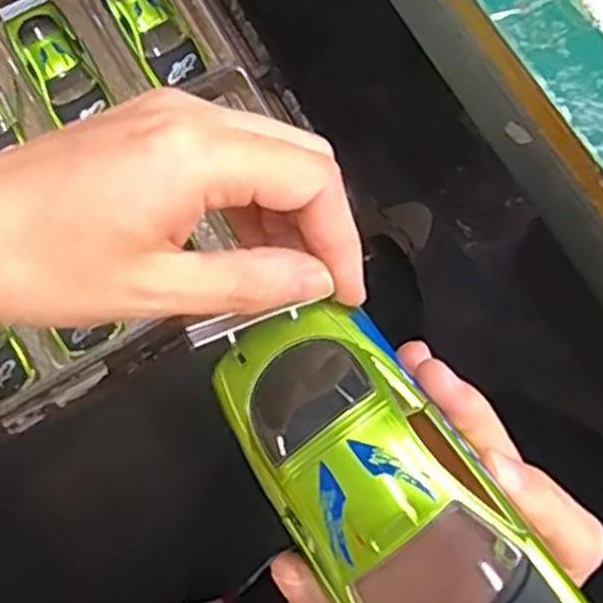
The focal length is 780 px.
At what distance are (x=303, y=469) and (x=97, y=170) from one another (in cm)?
9.0

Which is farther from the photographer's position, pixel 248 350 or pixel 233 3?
pixel 233 3

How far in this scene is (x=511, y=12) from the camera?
0.261 meters

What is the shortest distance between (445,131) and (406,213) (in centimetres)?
23.9

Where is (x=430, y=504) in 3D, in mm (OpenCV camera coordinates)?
(31, 48, 194)

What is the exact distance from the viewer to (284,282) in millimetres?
208

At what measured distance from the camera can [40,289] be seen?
18.8cm

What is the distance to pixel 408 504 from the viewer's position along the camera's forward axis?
0.195 meters

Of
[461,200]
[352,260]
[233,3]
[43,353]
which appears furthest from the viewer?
[461,200]

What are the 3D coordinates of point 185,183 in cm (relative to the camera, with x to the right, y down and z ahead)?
(-2.8, -2.8, 18.2)

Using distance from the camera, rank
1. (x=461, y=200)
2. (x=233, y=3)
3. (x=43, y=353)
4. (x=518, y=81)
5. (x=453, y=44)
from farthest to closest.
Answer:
(x=461, y=200), (x=233, y=3), (x=43, y=353), (x=453, y=44), (x=518, y=81)

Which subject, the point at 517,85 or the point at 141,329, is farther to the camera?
the point at 141,329

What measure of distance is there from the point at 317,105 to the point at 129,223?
983mm

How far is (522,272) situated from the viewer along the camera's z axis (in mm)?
1063

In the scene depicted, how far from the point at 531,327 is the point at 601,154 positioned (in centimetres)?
84.2

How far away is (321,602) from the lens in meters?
0.211

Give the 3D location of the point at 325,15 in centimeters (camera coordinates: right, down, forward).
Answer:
(3.6, -42.7, 111.8)

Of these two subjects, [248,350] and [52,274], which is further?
[248,350]

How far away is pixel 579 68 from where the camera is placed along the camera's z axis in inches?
10.18

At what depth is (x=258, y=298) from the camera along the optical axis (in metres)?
0.206

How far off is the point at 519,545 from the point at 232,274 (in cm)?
9.5

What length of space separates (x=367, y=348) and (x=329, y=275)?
23 mm

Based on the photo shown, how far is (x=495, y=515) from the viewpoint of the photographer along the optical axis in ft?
0.645
